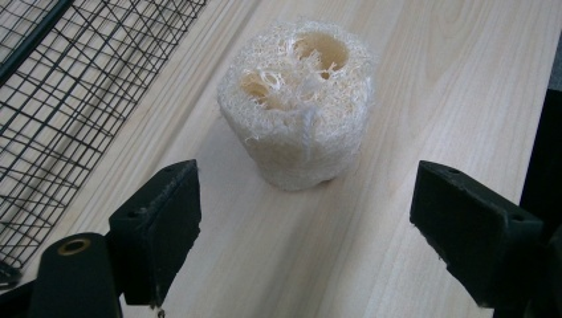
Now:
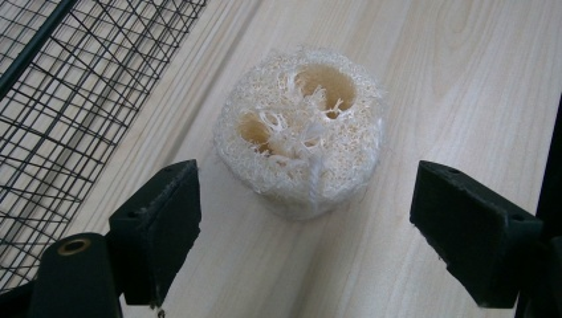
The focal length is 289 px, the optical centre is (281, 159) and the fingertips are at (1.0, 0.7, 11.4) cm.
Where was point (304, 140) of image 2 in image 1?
[300, 95]
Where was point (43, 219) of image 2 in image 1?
[39, 203]
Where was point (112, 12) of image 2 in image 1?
[115, 11]
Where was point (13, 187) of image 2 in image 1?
[13, 173]
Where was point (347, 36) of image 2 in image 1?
[347, 24]
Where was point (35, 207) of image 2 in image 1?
[32, 192]
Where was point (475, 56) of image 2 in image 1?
[467, 44]
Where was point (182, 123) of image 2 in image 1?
[178, 117]
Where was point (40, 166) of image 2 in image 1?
[40, 153]
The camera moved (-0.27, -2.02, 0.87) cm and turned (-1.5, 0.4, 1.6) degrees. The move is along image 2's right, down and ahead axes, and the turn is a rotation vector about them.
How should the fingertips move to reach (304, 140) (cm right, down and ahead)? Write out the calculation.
Same point in image 1: (300, 95)
Lens distortion: small
Corrected for the turn = (300, 95) rotated by (1.5, -0.4, -1.6) degrees = (296, 87)
Disparity in y = 87 - 140 = -53 px
Pixels from centre = 87 - 159 = -72 px
Depth = (focal length × move down - pixels from centre × move ahead) / disparity = (289 × (-2.02) - (-72) × 0.87) / (-53) = (-583.78 - (-62.64)) / (-53) = -521.14 / (-53) = 9.8 cm
Right of the camera = (x - centre x) × depth / focal length = (304 - 281) × 9.8 / 289 = 0.8 cm
Down from the camera = (y - centre y) × depth / focal length = (140 - 159) × 9.8 / 289 = -0.6 cm
Offset = (right, down, depth) - fingertips = (0.8, -0.6, 9.8) - (1.0, 0.7, 11.4) = (-0.2, -1.3, -1.6) cm
Would the fingertips close on that exact spot? maybe
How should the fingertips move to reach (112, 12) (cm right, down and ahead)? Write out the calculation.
Same point in image 1: (115, 11)
Lens distortion: small
Corrected for the turn = (115, 11) rotated by (1.5, -0.4, -1.6) degrees = (106, 6)
Disparity in x = 106 - 112 = -6 px, too small to triangulate
Depth by eye ≈ 21.3 cm
Right of the camera ≈ -12.6 cm
Down from the camera ≈ -11.0 cm
Offset = (right, down, depth) - fingertips = (-12.6, -11.0, 21.3) - (1.0, 0.7, 11.4) = (-13.6, -11.7, 9.9) cm
Would the fingertips close on that exact spot? no
